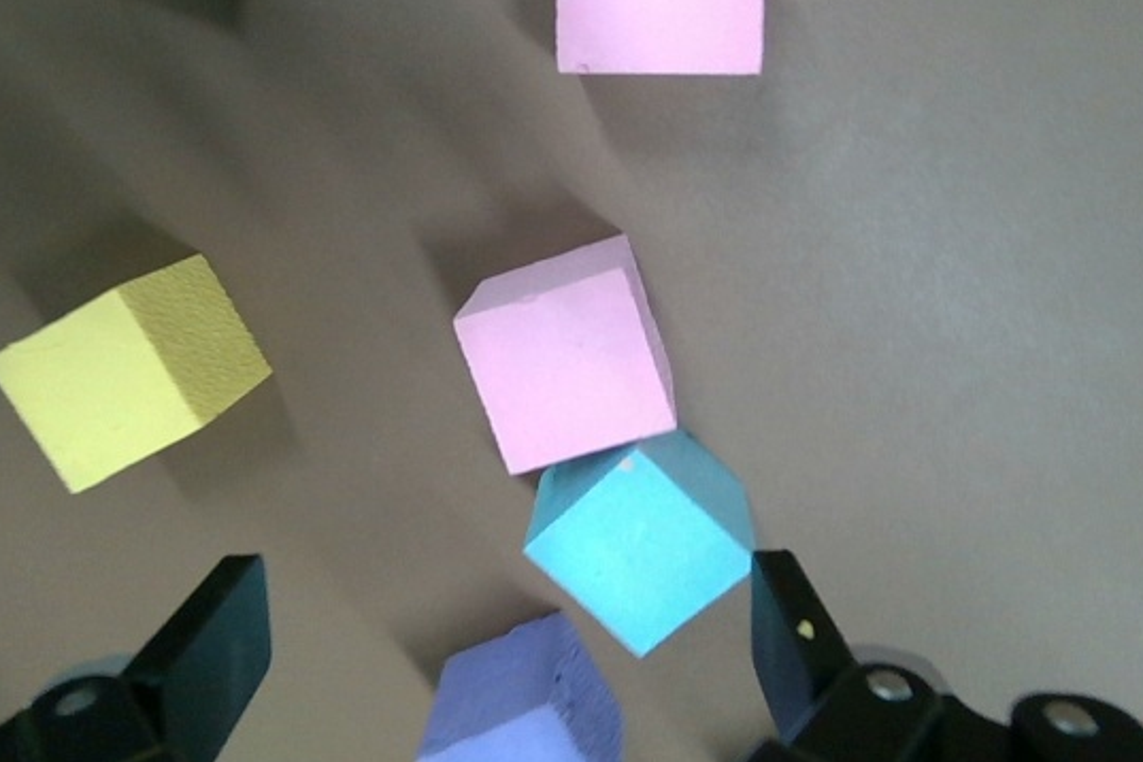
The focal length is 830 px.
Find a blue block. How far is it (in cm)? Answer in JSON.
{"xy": [635, 541], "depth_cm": 28.8}
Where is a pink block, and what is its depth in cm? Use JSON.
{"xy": [567, 354], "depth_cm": 27.4}
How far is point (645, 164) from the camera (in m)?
0.32
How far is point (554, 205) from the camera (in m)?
0.33
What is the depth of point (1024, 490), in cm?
33.1
